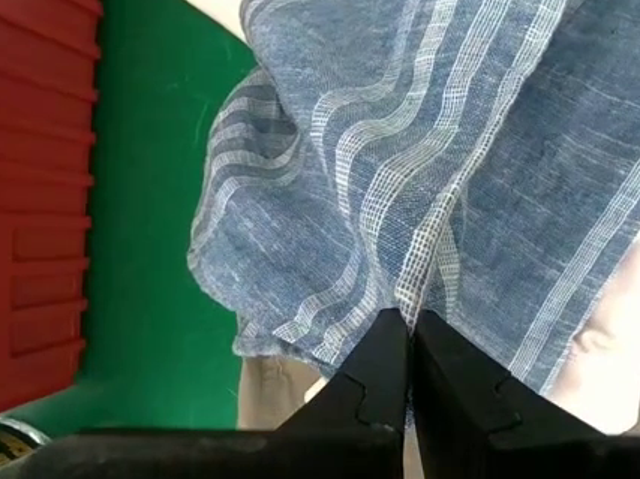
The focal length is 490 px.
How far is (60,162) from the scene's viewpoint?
35.7 centimetres

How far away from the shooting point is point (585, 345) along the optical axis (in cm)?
18.9

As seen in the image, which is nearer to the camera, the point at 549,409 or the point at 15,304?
the point at 549,409

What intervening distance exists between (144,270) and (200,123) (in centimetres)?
11.7

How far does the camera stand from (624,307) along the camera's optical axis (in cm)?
18.1

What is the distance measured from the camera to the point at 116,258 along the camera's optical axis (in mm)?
382

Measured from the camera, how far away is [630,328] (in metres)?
0.18

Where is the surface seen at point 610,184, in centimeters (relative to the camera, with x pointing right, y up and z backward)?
(11.0, 2.1, -17.7)

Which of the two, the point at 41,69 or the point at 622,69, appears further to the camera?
the point at 41,69

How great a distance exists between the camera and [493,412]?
0.199ft

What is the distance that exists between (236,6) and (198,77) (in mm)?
54

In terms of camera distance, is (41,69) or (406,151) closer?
(406,151)

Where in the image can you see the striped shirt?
(417,282)

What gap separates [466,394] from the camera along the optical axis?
0.217 ft

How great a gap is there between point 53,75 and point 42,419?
27.8cm

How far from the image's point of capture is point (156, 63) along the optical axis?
1.195 ft

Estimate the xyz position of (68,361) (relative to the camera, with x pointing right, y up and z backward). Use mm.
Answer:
(-192, -94, -378)
